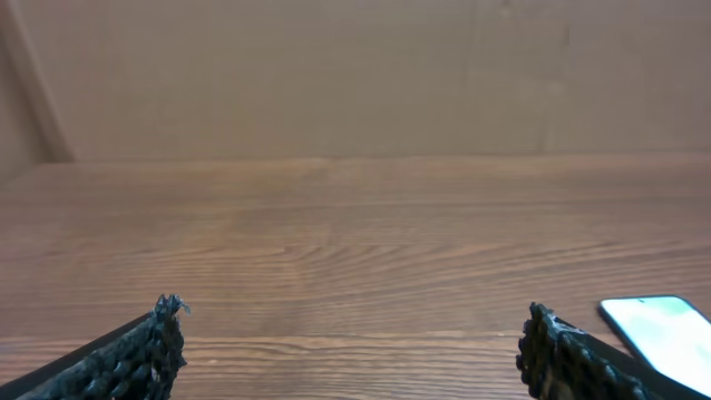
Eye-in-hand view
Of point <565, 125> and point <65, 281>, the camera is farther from point <565, 125>.
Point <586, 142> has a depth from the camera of 61.4 centimeters.
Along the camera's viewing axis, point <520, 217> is 44.8 centimeters out.
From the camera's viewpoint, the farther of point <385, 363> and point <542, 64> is point <542, 64>.
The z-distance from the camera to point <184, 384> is 26.5 centimeters.
